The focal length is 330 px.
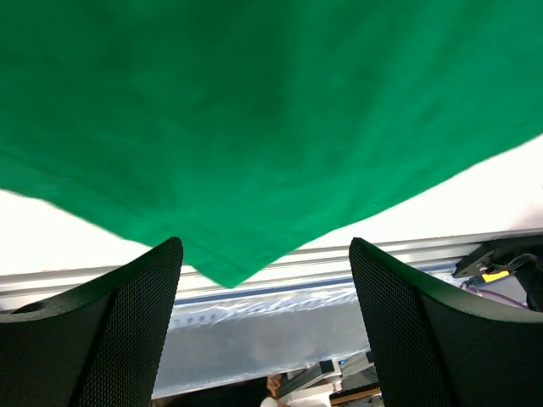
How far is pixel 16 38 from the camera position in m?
0.091

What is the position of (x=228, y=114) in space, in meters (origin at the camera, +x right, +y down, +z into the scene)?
(-0.017, -0.035, 0.128)

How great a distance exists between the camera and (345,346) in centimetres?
61.9

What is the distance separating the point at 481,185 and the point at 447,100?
0.107 metres

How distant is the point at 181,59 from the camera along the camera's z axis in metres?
0.106

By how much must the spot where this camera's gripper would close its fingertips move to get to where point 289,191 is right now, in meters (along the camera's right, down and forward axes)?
(0.013, -0.026, 0.027)

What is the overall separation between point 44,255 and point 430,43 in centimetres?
21.3

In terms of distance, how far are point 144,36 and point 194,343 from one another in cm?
36.1

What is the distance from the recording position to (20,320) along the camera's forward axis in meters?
0.061

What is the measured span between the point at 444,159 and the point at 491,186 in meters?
0.074

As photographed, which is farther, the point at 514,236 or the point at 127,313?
the point at 514,236

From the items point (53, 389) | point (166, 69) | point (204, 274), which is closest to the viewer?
point (53, 389)

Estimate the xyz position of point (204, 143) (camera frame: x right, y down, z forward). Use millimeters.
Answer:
(-28, -25, 137)

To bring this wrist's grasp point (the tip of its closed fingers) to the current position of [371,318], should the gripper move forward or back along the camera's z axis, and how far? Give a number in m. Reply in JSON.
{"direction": "back", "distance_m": 0.028}

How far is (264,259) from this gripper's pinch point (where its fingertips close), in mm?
84

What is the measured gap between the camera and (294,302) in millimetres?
334

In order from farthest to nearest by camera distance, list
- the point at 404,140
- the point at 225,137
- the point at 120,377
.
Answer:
the point at 404,140
the point at 225,137
the point at 120,377

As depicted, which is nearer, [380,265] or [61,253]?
[380,265]

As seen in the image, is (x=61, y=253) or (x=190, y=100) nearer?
(x=190, y=100)

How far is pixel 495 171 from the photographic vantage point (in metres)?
0.213

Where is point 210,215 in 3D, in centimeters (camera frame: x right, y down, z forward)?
(-3.3, 0.6, 17.8)

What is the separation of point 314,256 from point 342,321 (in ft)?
0.750

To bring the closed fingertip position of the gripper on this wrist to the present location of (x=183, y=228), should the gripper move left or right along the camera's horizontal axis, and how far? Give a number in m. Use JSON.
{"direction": "left", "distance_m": 0.045}

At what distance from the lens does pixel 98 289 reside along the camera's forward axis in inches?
3.49

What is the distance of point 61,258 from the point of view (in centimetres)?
18.9

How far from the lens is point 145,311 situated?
0.104 m

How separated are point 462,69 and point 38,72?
151 mm
